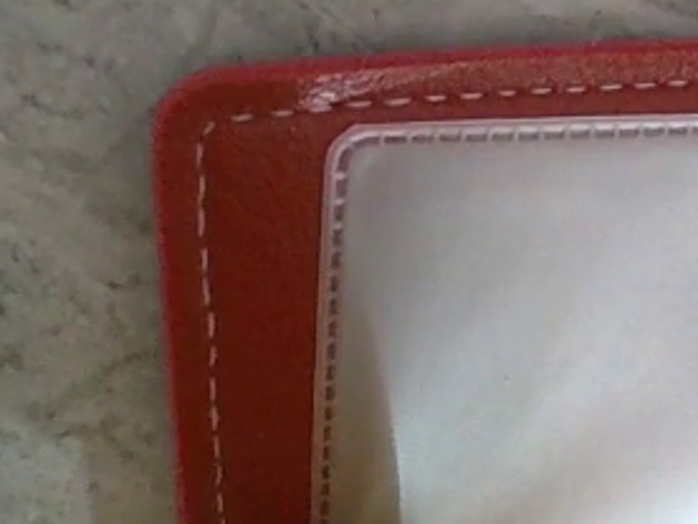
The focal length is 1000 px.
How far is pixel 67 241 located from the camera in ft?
0.255

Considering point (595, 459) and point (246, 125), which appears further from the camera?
point (595, 459)

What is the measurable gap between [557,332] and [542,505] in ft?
0.062

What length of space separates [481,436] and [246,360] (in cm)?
2.3

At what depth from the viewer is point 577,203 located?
8.4cm

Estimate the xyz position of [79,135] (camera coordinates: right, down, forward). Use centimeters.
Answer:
(-2.0, -0.9, 7.4)

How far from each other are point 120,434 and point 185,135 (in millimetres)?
28

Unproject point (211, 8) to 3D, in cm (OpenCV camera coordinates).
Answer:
(-1.0, -1.9, 7.3)

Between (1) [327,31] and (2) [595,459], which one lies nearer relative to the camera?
(1) [327,31]

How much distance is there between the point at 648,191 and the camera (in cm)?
8.5

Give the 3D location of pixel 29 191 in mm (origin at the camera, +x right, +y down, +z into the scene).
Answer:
(-24, -5, 75)

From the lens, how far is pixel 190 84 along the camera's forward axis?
73mm

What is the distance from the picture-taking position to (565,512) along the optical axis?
98mm

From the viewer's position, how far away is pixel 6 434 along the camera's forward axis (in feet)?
0.275

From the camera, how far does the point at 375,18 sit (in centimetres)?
7.6

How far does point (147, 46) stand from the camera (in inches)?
2.85

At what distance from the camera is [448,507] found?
3.70 inches

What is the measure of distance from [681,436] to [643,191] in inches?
1.07

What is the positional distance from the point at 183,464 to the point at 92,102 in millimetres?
33

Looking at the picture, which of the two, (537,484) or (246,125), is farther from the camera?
(537,484)
